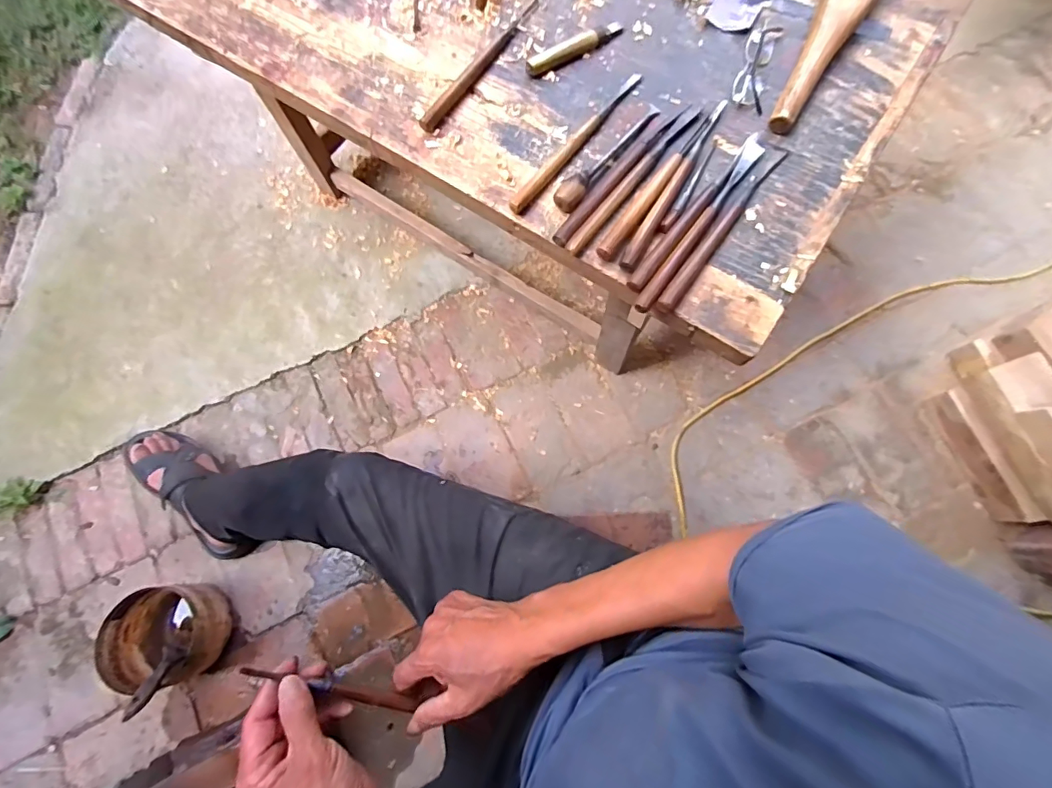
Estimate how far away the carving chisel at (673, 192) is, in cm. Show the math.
Endpoints: (726, 100), (623, 268)
Real size ~ 22.5 cm
Size in the image = sqrt((726 - 623)**2 + (268 - 100)**2) = 197 px
Focal length ~ 490 px
Distance from the camera = focal length * real size / size in the image = 490 * 22.5 / 197 = 56.0 cm
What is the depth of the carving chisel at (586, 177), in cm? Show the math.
Endpoints: (651, 111), (562, 211)
Real size ~ 15.6 cm
Size in the image = sqrt((651 - 562)**2 + (211 - 111)**2) = 134 px
Distance from the camera = focal length * real size / size in the image = 490 * 15.6 / 134 = 57.0 cm
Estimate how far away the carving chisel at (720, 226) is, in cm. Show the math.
Endpoints: (781, 153), (663, 313)
Real size ~ 21.7 cm
Size in the image = sqrt((781 - 663)**2 + (313 - 153)**2) = 199 px
Distance from the camera = focal length * real size / size in the image = 490 * 21.7 / 199 = 53.4 cm
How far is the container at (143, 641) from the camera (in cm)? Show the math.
Endpoints: (96, 639), (229, 639)
Real size ~ 22.9 cm
Size in the image = 229 - 96 = 133 px
Distance from the camera = focal length * real size / size in the image = 490 * 22.9 / 133 = 84.4 cm
